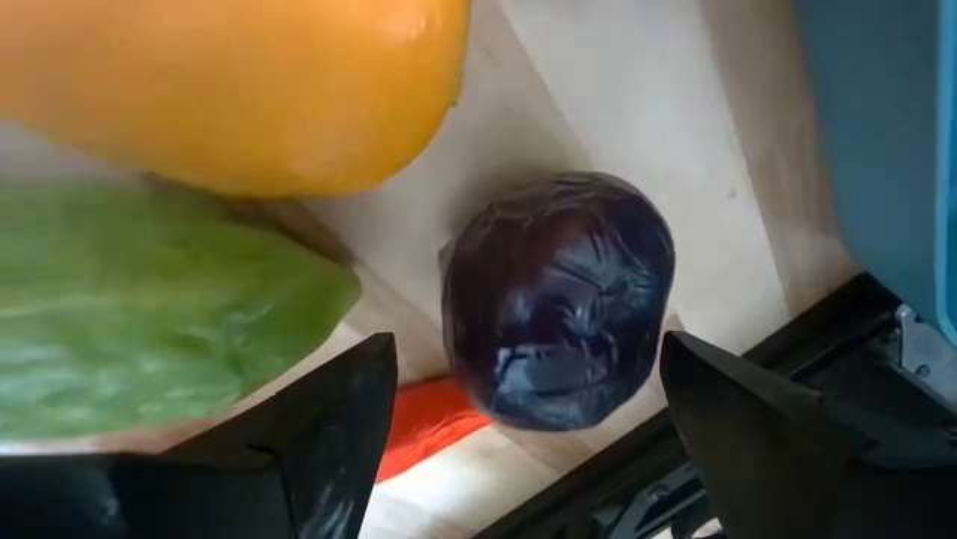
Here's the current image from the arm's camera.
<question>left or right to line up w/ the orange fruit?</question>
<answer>Left</answer>
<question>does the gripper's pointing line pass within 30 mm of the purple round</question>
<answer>Yes</answer>
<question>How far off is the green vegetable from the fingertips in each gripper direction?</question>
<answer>Left: 72 mm, up: 17 mm, back: 16 mm</answer>
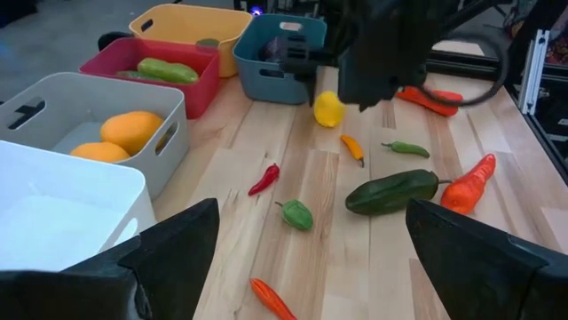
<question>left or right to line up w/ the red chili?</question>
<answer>Left</answer>
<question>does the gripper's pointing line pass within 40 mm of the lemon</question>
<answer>No</answer>
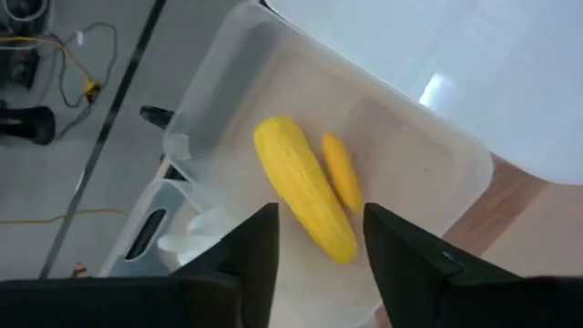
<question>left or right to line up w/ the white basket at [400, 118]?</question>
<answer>Right</answer>
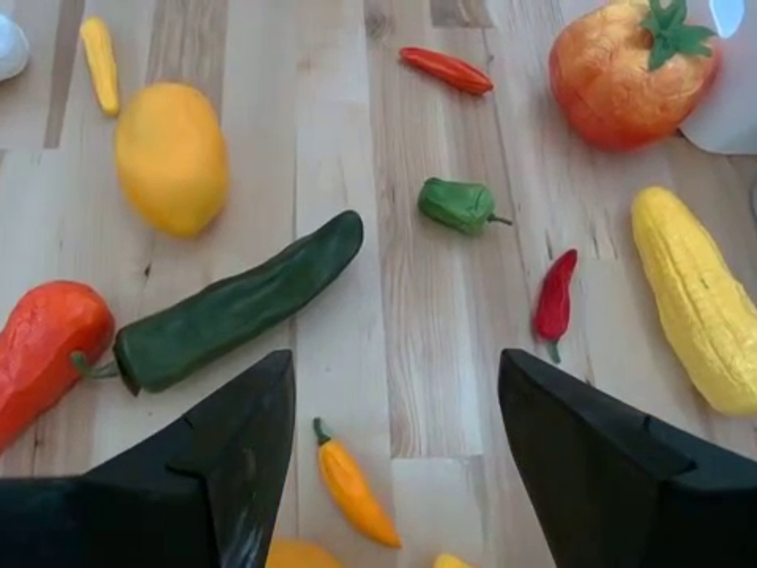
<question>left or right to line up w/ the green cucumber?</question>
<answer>Left</answer>
